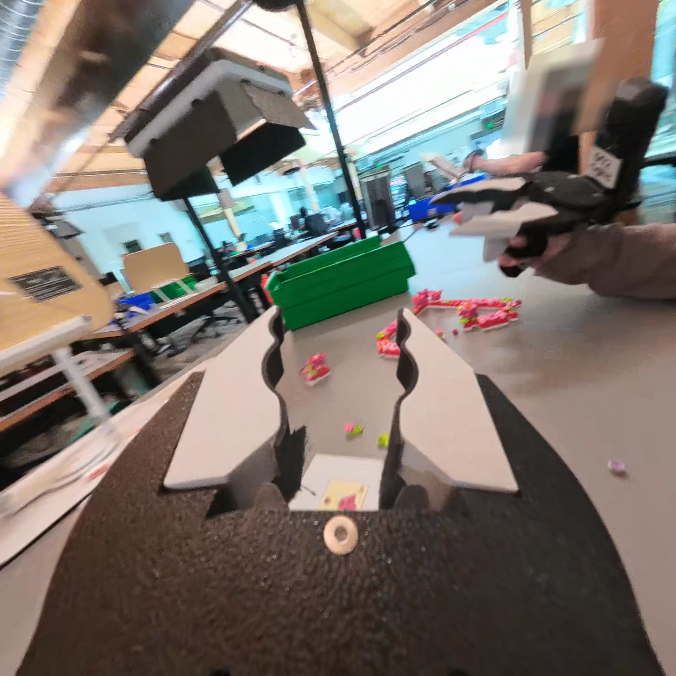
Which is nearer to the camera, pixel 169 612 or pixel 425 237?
pixel 169 612

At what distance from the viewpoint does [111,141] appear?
436.5cm

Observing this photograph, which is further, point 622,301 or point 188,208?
point 188,208

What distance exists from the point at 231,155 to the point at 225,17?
380.2 cm

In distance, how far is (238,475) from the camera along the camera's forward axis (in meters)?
0.064

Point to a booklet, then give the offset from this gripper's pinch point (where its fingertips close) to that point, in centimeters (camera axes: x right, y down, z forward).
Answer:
(340, 482), offset (0.2, 13.1, 7.5)

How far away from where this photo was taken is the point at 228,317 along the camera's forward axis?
4.177 m

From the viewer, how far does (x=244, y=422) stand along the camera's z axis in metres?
0.075

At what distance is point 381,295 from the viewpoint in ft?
1.907

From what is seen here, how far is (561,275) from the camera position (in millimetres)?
323

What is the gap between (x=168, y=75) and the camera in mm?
3510

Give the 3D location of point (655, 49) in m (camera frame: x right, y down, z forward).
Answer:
(1.140, -1.037, 1.019)

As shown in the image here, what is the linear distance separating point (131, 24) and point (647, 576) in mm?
3361

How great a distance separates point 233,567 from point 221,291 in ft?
7.188

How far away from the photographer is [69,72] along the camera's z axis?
2.456 m

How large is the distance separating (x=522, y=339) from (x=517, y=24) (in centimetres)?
652.5

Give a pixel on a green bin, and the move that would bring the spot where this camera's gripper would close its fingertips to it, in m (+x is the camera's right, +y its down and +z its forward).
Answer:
(340, 278), offset (0.004, -0.100, 0.397)

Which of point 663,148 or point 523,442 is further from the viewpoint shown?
point 663,148

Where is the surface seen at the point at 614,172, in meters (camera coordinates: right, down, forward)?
(0.262, -0.156, 0.269)
